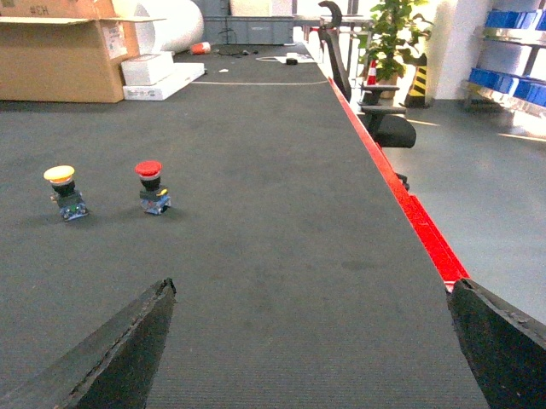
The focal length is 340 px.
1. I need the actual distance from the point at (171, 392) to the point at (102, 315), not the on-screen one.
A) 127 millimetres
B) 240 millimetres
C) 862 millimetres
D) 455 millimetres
A) 127 millimetres
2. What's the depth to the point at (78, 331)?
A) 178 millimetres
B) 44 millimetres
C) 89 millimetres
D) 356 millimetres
D) 356 millimetres
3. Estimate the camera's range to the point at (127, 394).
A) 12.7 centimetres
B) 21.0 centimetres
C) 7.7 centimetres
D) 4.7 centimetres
C) 7.7 centimetres
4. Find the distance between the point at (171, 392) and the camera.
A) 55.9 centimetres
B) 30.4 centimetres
B) 30.4 centimetres
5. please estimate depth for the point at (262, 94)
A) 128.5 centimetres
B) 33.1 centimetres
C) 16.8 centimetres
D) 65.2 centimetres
A) 128.5 centimetres
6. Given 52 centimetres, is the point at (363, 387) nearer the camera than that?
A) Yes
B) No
A) Yes
